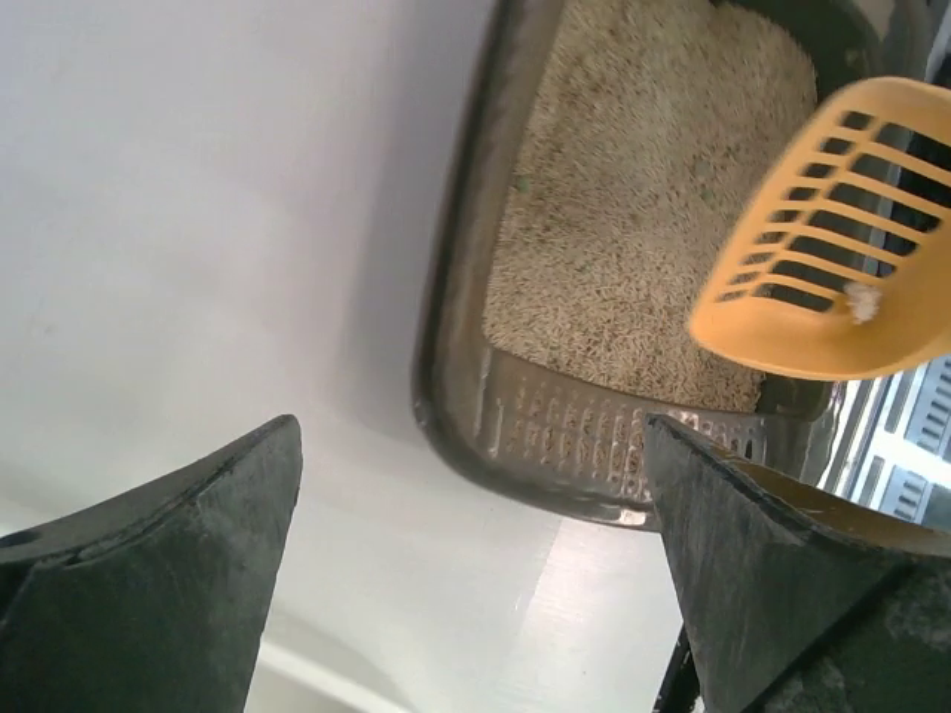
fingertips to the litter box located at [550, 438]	17.1 cm
